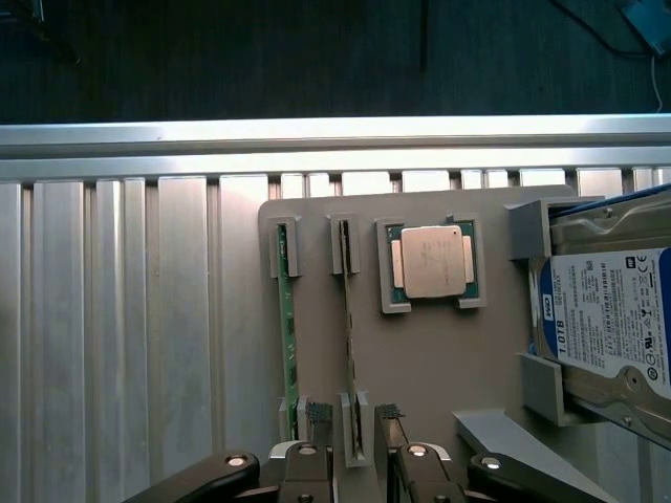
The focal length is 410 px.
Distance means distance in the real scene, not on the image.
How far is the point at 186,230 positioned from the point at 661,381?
0.257 metres

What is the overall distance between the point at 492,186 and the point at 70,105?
3.948ft

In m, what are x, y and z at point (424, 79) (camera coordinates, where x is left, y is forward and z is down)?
(-0.251, 1.152, -0.497)

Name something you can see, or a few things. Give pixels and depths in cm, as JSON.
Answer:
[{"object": "blue-and-white label", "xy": [613, 314], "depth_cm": 18.5}, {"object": "ram", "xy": [349, 335], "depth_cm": 24.4}, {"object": "small square silver processor chip", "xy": [432, 262], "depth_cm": 24.9}]

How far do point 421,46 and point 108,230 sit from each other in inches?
43.44

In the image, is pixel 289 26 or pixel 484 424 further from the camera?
pixel 289 26

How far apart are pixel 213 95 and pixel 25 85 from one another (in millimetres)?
496

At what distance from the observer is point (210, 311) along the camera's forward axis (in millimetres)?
264

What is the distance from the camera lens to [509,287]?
0.264 metres

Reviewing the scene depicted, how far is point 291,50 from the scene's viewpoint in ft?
3.722

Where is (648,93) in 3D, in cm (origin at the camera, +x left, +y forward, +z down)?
(-91.9, 119.5, -47.6)

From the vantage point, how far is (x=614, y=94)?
1.187 metres

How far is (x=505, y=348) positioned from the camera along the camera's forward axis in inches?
10.33

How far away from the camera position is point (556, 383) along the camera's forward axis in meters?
0.225

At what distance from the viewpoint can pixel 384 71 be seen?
3.759ft

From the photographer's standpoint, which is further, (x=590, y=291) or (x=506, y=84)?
(x=506, y=84)

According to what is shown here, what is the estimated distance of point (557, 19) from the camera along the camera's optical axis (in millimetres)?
1193

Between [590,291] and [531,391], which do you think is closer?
[590,291]
